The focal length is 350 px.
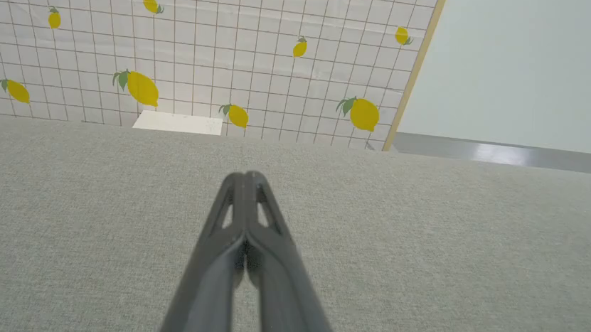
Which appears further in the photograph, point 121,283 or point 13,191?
point 13,191

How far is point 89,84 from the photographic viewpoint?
846mm

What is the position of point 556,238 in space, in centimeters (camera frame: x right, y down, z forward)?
(24.3, 6.8, 37.0)

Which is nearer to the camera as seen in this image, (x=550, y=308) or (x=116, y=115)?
(x=550, y=308)

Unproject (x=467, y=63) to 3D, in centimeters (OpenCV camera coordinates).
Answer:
(50.7, -30.8, 113.7)

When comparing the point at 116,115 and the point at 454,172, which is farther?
the point at 116,115

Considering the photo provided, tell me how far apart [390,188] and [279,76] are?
0.588 metres

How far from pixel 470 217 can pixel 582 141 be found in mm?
1276

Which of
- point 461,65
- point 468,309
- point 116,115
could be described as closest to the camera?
point 468,309

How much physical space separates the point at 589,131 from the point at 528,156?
8.12 inches

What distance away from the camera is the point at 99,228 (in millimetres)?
257

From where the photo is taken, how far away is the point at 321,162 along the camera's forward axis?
41.1 cm

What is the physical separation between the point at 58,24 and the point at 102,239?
772 mm

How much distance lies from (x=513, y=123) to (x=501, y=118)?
48 millimetres

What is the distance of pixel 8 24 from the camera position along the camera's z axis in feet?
2.410

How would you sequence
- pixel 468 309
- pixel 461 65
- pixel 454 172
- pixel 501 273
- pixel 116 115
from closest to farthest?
1. pixel 468 309
2. pixel 501 273
3. pixel 454 172
4. pixel 116 115
5. pixel 461 65

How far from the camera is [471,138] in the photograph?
1290mm

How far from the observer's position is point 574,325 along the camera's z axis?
0.919 feet

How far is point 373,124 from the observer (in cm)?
100.9

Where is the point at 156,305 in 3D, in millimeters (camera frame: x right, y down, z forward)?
(-89, 90, 215)

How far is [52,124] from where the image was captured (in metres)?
0.386

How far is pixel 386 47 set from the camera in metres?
0.895

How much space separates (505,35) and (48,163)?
1.217 metres
